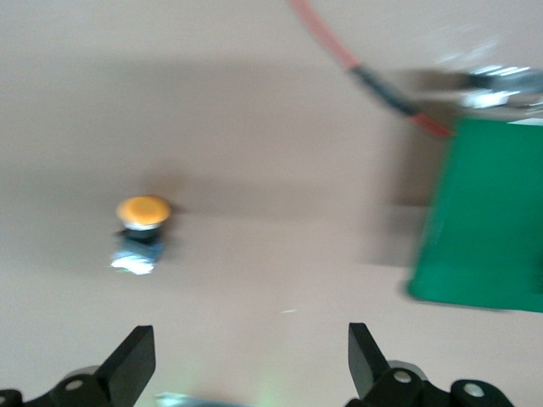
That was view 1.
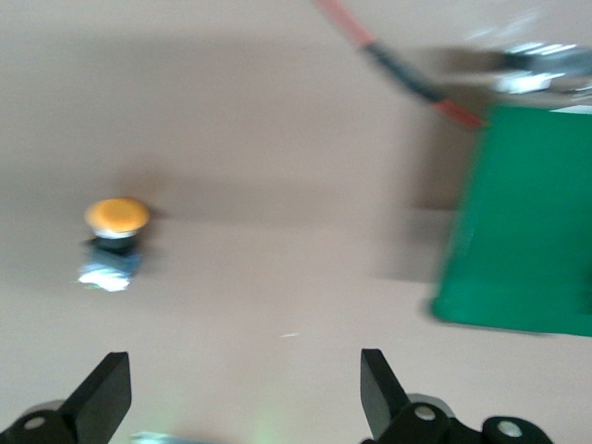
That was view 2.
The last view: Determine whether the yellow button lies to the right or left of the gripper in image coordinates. left
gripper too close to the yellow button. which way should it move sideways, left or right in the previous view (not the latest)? right
